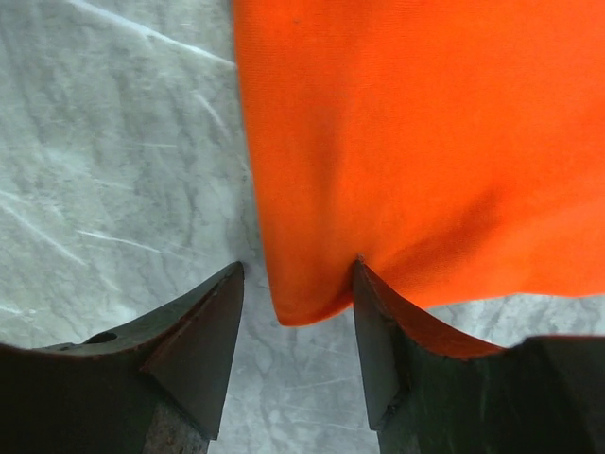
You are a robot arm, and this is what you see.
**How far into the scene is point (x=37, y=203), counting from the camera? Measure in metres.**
0.136 metres.

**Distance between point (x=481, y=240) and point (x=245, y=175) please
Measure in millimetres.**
91 millimetres.

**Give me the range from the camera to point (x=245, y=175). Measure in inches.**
5.3 inches.

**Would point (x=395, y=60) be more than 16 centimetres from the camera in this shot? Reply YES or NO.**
NO.

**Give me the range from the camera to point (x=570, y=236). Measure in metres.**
0.139 metres.

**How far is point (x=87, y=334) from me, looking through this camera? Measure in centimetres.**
16.2 centimetres.

